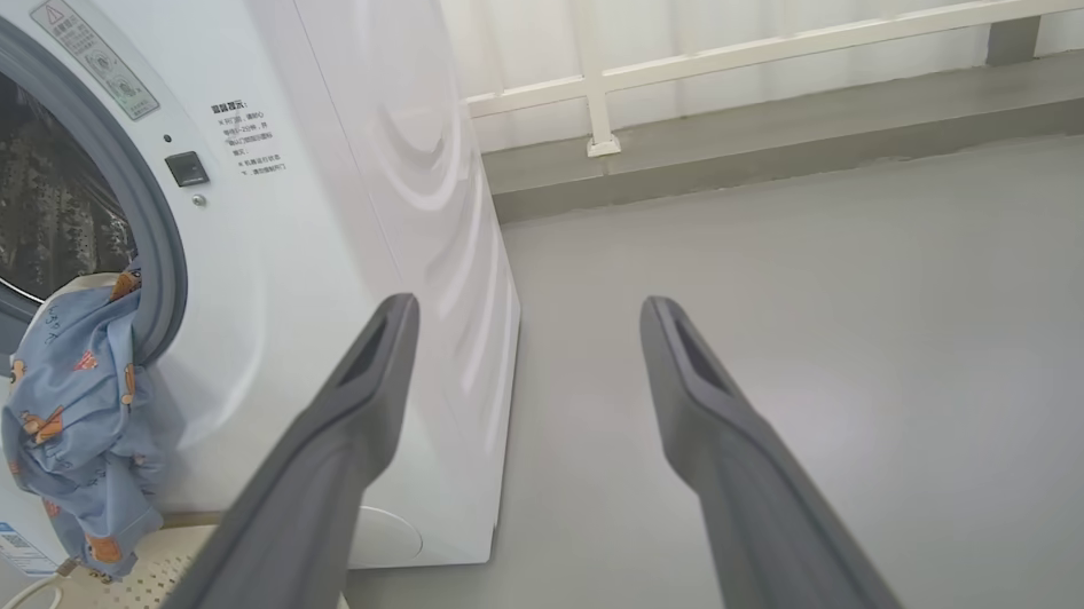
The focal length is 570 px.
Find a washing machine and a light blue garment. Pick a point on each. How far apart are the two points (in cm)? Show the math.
Washing machine: pixel (118, 73), depth ≈ 34.1 cm
Light blue garment: pixel (83, 453), depth ≈ 43.2 cm
Offset across the image ≈ 27.8 cm
Depth offset = 43.2 − 34.1 = 9.1 cm
Distance = √(offset across the image² + depth offset²) = √(27.8² + 9.1²) = 29.3 cm
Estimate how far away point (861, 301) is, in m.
0.774
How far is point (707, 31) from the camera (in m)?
1.157
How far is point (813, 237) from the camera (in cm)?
93.0
